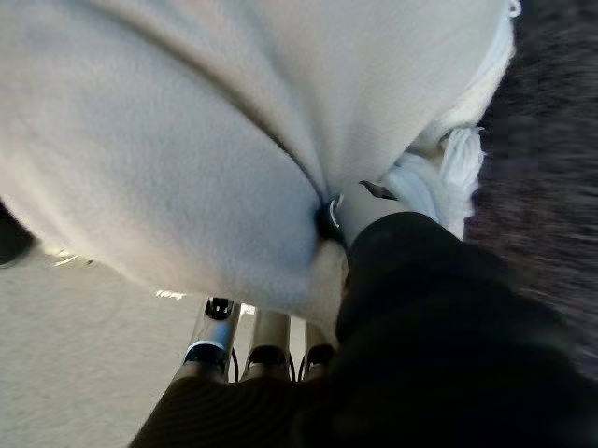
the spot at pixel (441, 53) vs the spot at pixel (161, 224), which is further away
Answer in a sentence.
Measured from the camera, the farther of the spot at pixel (441, 53) and the spot at pixel (161, 224) is the spot at pixel (441, 53).

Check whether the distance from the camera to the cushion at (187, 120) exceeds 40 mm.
yes

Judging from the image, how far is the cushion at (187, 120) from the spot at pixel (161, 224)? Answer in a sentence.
The vector from the cushion at (187, 120) to the spot at pixel (161, 224) has a length of 26 mm.

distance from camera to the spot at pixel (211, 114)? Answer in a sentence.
The spot at pixel (211, 114) is at a depth of 72 mm.

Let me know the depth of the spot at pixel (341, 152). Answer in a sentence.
The estimated depth of the spot at pixel (341, 152) from the camera is 91 mm.

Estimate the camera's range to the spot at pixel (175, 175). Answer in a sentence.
Seen from the camera, the spot at pixel (175, 175) lies at a depth of 69 mm.

